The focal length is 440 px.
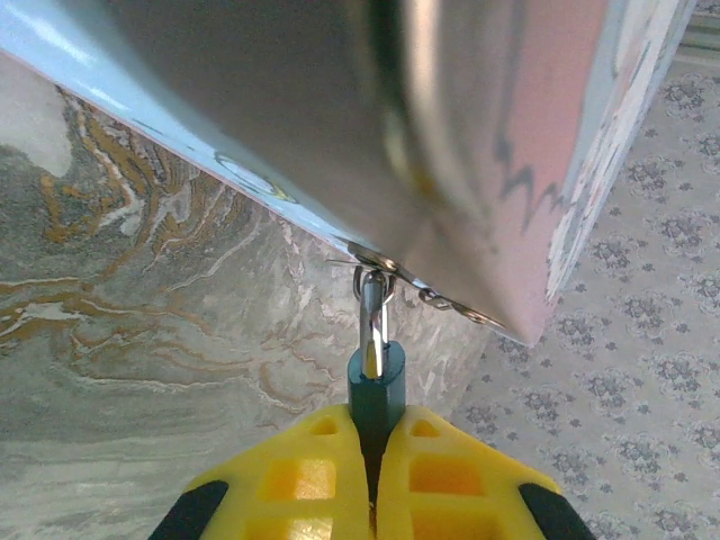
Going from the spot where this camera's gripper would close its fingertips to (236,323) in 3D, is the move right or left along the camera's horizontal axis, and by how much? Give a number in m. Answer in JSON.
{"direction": "left", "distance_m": 0.040}

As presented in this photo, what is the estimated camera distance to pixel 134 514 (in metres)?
0.126

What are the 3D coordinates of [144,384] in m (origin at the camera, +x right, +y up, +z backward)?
(-0.055, -0.028, -0.110)

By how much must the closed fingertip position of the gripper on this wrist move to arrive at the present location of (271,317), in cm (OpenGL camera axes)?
(-3.2, 2.0, -5.2)

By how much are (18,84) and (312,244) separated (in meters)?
0.092

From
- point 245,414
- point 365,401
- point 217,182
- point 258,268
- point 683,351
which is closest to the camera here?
point 365,401

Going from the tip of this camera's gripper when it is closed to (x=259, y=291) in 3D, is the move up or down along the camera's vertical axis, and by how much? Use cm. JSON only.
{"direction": "up", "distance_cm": 2.9}

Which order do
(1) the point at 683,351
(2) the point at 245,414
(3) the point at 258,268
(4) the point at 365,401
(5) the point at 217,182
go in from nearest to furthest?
(4) the point at 365,401, (5) the point at 217,182, (3) the point at 258,268, (2) the point at 245,414, (1) the point at 683,351

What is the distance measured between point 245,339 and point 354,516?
0.091 m

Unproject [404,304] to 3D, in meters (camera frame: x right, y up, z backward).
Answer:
(0.022, -0.019, -0.251)

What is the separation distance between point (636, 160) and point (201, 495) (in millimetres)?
697

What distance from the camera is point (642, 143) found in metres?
0.602

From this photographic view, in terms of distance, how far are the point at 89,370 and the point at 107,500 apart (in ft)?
0.145

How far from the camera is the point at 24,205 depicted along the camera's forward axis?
7.2cm

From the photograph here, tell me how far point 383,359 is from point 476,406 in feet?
2.033

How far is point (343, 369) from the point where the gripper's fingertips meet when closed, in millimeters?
122

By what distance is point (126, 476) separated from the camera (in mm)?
117

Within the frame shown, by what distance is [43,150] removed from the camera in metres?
0.071

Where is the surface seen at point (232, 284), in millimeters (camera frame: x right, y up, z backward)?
(-37, -4, -123)

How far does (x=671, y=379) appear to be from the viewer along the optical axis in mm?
560

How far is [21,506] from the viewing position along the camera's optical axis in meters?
0.094

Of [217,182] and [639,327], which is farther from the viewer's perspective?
[639,327]

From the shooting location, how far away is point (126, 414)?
10.9cm

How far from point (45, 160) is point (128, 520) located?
4.13 inches

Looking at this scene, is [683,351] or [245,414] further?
[683,351]

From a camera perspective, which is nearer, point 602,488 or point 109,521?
point 109,521

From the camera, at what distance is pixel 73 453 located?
0.100 m
